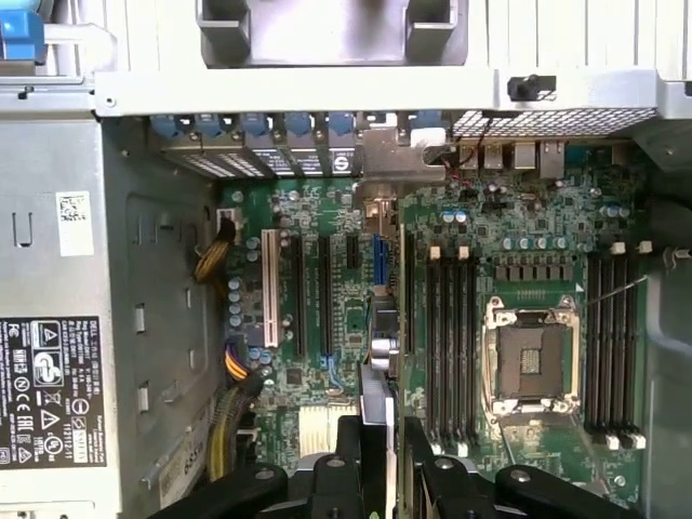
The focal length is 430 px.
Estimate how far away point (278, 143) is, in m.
0.21
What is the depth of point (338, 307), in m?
0.32
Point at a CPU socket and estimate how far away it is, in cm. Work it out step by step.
Location: (530, 343)
Edge pixels: (530, 308), (530, 412)
Apparent size = 412 - 308 = 104 px
Real size ≈ 8.0 cm
Distance = focal length * real size / apparent size = 430 * 8.0 / 104 = 33.1 cm
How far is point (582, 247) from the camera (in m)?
0.32
